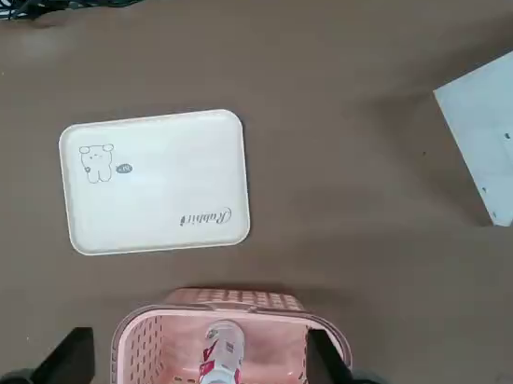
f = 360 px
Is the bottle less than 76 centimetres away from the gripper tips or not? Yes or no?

Yes.

